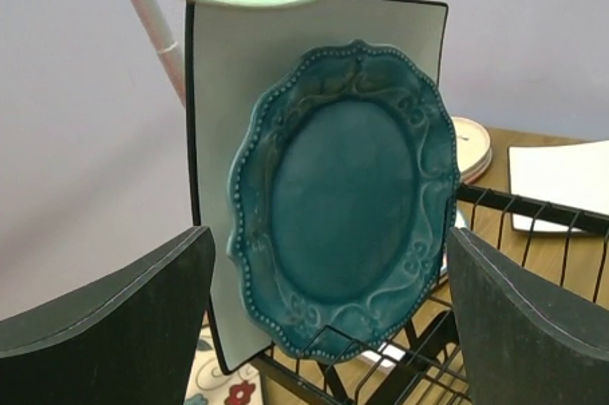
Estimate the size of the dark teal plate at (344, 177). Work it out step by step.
Actual size ~ 19.0 cm
Opposite edges: (314, 357), (368, 46)
Apparent size = sqrt((368 - 314)**2 + (357 - 46)**2) = 316 px
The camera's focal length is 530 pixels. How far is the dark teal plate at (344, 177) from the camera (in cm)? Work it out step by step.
Distance from the camera = focal length * actual size / apparent size = 530 * 19.0 / 316 = 31.9 cm
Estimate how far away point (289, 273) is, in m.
0.309
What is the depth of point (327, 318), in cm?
32.8
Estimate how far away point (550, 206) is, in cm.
36.5
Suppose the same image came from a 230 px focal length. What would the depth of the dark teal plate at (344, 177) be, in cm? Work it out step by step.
Distance from the camera = focal length * actual size / apparent size = 230 * 19.0 / 316 = 13.8 cm
